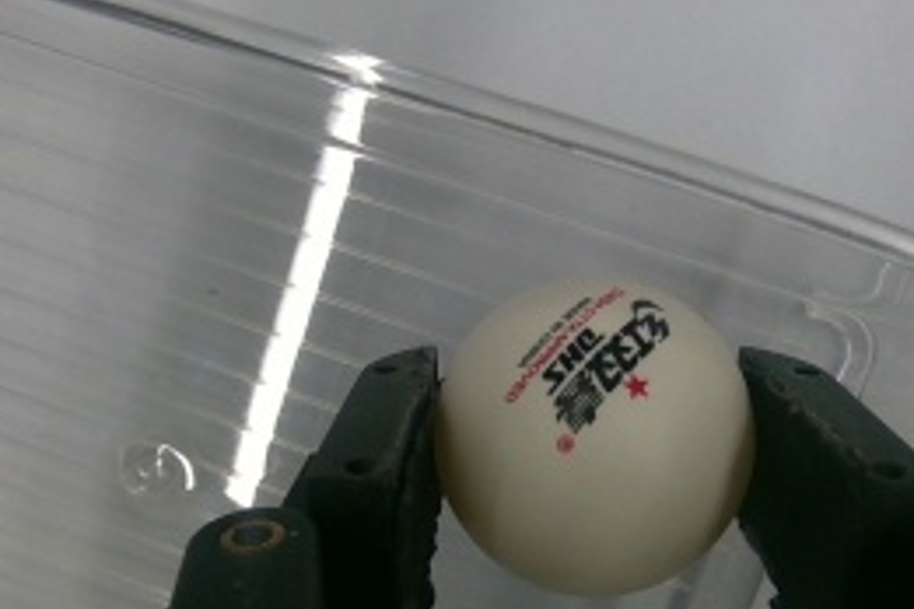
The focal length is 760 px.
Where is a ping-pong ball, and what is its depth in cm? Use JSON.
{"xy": [597, 421], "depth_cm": 6.9}
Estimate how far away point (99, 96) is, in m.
0.155
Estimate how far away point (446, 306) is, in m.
0.152
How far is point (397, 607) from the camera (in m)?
0.071
